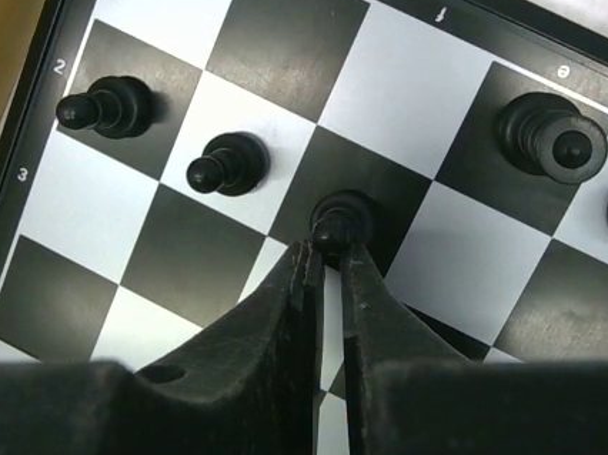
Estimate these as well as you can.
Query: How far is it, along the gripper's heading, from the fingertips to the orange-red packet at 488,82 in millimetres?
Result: no orange-red packet in this image
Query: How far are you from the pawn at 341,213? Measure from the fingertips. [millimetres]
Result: 11
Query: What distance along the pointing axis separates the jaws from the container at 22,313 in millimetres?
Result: not in the image
